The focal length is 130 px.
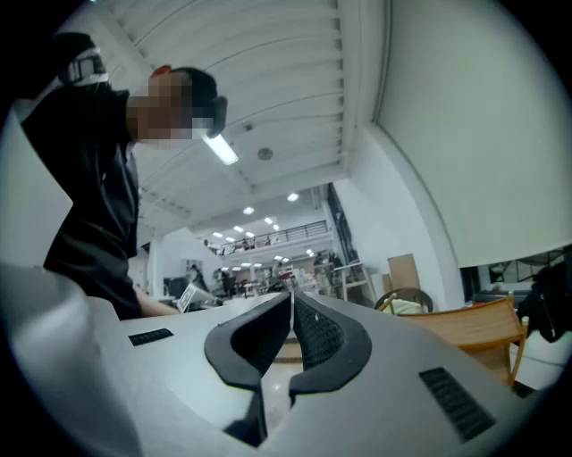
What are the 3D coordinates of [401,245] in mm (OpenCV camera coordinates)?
(1227, 203, 1267)

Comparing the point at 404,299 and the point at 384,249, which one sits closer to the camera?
the point at 404,299

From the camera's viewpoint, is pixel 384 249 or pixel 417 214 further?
pixel 384 249

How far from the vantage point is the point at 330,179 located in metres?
2.443

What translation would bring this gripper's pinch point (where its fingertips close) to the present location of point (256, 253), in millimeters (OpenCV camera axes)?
(-1248, 875, 4551)

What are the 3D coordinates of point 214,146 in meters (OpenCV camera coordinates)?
(-0.866, -0.900, 1.260)

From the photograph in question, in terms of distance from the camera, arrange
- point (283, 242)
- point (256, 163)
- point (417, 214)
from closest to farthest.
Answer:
point (417, 214) → point (256, 163) → point (283, 242)

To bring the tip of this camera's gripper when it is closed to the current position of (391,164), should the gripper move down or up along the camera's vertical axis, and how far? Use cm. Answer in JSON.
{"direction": "up", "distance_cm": 67.1}

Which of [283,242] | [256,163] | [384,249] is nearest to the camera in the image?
[384,249]

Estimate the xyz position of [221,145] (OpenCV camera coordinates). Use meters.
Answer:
(-0.796, -0.910, 1.276)

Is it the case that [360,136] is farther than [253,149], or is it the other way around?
[253,149]

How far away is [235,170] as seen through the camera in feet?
6.688

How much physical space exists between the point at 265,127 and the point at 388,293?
2.431 metres

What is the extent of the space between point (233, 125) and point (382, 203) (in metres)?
2.107

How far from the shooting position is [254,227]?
474.6 cm

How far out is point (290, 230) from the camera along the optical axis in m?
4.648

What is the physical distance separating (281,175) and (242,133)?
1113mm

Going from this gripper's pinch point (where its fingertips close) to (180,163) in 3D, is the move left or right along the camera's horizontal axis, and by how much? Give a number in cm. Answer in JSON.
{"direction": "left", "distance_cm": 169.5}

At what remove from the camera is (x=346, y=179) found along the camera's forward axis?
265.7 cm

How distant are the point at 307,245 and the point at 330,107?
3832 mm

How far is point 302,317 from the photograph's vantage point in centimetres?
8.8

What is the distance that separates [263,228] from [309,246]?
5.712 feet

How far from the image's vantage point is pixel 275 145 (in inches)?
72.04

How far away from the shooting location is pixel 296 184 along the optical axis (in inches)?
98.34

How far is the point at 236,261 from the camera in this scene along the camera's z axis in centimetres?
471.0

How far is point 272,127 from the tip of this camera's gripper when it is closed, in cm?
199.5

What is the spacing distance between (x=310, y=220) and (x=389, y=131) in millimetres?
3574
